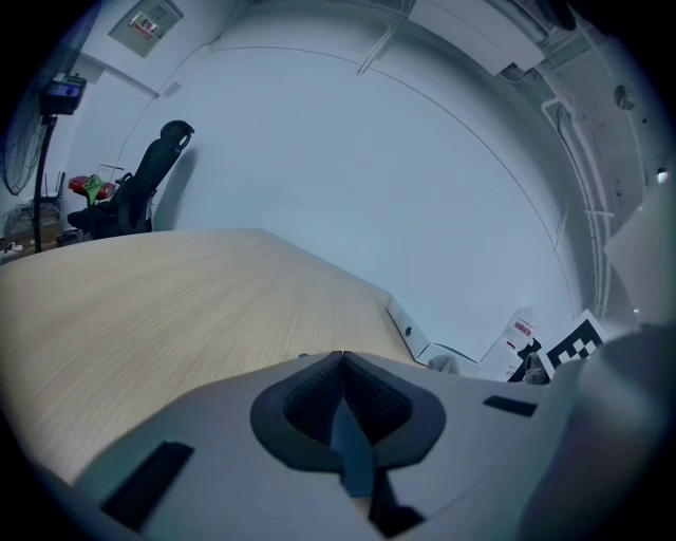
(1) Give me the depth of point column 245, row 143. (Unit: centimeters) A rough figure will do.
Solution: 74 cm.
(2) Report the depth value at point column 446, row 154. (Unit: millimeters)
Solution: 781 mm.
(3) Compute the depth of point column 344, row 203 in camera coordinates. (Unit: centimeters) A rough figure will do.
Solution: 84 cm.
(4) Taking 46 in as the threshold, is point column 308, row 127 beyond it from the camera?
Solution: No.
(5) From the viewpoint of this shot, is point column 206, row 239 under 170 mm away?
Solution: No.
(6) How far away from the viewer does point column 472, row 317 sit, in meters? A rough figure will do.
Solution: 0.98 m.
